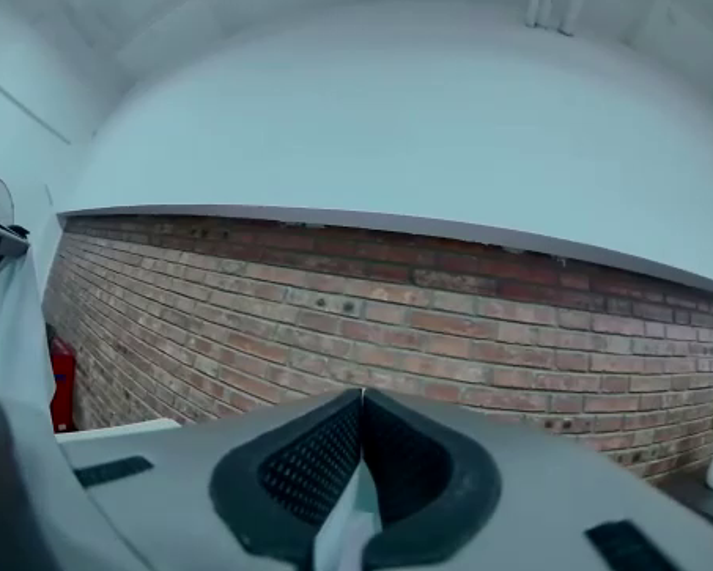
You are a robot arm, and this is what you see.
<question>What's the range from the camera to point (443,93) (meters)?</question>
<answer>~0.611 meters.</answer>
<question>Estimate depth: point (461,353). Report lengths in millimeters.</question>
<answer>~577 millimeters.</answer>
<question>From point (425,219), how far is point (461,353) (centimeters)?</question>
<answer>~35.5 centimeters.</answer>
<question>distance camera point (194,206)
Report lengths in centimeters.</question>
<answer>~73.4 centimeters.</answer>
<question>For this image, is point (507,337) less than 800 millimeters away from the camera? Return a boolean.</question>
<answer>True</answer>
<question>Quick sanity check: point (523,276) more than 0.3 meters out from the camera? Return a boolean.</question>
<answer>True</answer>
